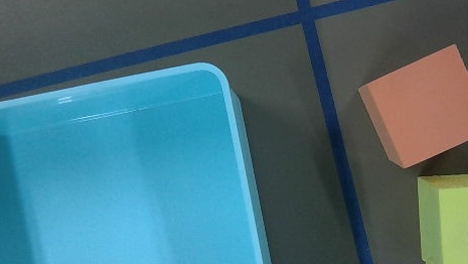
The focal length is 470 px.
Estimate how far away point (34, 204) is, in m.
0.37
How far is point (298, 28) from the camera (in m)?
0.37
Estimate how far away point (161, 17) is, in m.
0.37
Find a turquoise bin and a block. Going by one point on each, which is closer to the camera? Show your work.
Turquoise bin: pixel (123, 245), depth ≈ 37.0 cm
Block: pixel (425, 109), depth ≈ 30.7 cm
Compare the depths: 30.7 < 37.0
Closer to the camera: block
